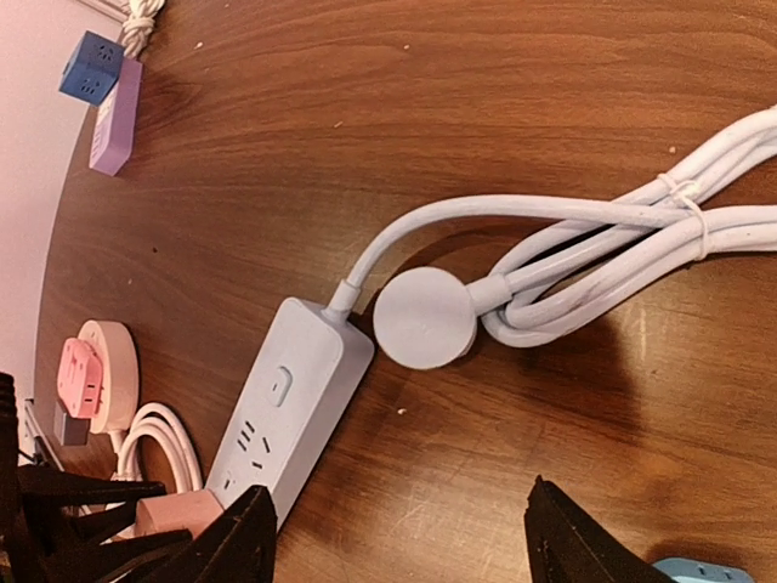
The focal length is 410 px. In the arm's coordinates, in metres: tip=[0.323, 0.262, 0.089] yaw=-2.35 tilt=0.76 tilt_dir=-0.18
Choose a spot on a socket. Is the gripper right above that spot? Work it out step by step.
Socket: pixel (313, 358)
Where the gripper would land: (489, 450)
Offset right in the image ≈ -0.065 m
Offset up in the image ≈ 0.040 m
Image right, in the arm's axes = (cos(yaw), sin(yaw)) = (cos(-2.35), sin(-2.35)) = (-0.703, -0.711)
Image up, in the arm's axes = (-sin(yaw), cos(yaw)) = (0.711, -0.703)
Move = offset right × image right + offset up × image up = -0.065 × (-0.703, -0.711) + 0.040 × (0.711, -0.703) = (0.074, 0.018) m
Target = tip + move = (0.323, 0.262) + (0.074, 0.018) = (0.397, 0.280) m
Length of the move = √(0.074² + 0.018²) = 0.076 m
Lined up (within 0.02 m)? 0.076 ≥ 0.02, so no
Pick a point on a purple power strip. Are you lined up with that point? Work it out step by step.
Purple power strip: pixel (114, 130)
Where the gripper would land: (489, 450)
Offset right in the image ≈ -0.354 m
Offset up in the image ≈ 0.270 m
Image right, in the arm's axes = (cos(yaw), sin(yaw)) = (cos(-2.35), sin(-2.35)) = (-0.703, -0.711)
Image up, in the arm's axes = (-sin(yaw), cos(yaw)) = (0.711, -0.703)
Move = offset right × image right + offset up × image up = -0.354 × (-0.703, -0.711) + 0.270 × (0.711, -0.703) = (0.441, 0.062) m
Target = tip + move = (0.323, 0.262) + (0.441, 0.062) = (0.764, 0.324) m
Length of the move = √(0.441² + 0.062²) = 0.445 m
Lined up (within 0.02 m)? 0.445 ≥ 0.02, so no
